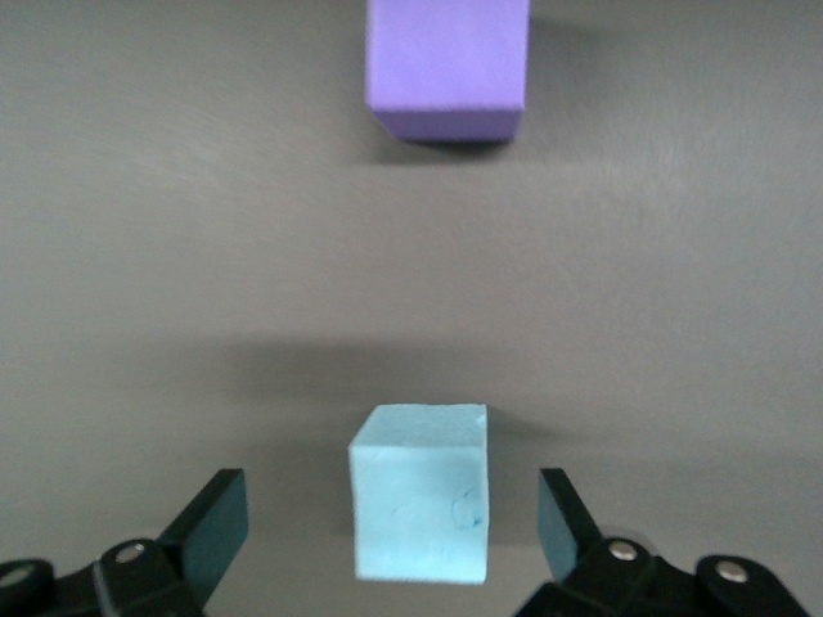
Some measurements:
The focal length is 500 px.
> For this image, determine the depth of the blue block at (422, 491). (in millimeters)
195
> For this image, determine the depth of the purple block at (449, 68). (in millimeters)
189
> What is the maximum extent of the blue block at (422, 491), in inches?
3.3
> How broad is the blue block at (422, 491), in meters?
0.054
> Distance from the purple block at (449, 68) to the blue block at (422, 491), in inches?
6.5
